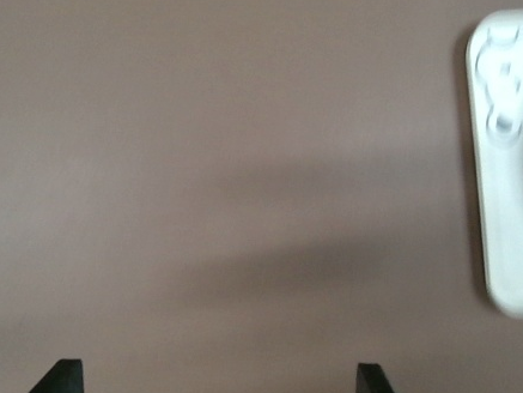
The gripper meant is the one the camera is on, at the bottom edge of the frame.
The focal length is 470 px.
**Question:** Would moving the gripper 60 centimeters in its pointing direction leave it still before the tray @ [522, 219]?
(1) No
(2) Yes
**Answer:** (1)

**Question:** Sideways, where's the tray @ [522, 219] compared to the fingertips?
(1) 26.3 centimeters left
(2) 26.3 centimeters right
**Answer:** (2)

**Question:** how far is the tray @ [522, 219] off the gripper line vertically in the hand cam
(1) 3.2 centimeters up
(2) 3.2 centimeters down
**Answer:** (1)

